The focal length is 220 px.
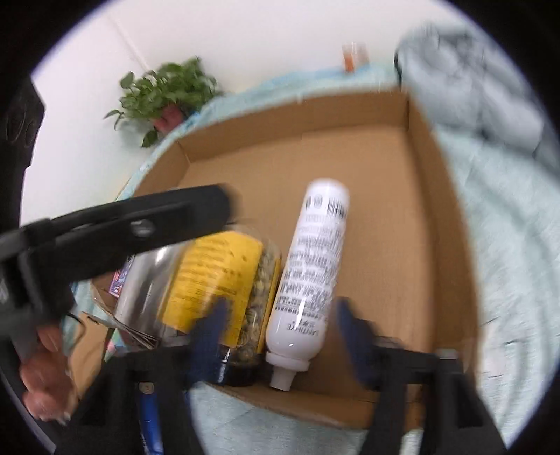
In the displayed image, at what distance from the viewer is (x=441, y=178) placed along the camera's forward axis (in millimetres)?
135

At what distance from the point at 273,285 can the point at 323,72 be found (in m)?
0.80

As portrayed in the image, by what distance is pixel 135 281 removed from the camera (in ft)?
0.56

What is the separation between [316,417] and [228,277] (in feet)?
0.33

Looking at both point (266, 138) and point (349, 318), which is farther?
point (266, 138)

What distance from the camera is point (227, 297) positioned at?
0.13 metres

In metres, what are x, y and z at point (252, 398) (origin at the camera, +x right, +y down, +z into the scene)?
(-0.017, 0.089, 0.095)

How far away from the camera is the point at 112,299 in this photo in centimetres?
25.2

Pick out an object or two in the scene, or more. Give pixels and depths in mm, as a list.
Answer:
- jar [224,280]: 137 mm
- cup [147,291]: 167 mm
- white bottle [312,266]: 152 mm

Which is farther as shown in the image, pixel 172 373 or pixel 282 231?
pixel 282 231

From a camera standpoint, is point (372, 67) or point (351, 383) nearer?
point (351, 383)

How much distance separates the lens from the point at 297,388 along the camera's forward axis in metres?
0.14

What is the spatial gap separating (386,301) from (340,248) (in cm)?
6.0

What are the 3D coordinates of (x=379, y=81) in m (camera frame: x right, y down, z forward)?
(0.264, -0.430, 0.417)

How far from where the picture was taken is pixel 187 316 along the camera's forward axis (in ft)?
0.40

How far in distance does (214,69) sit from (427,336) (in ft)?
3.41

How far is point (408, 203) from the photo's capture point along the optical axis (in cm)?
19.4

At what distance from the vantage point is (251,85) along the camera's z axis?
28.12 inches
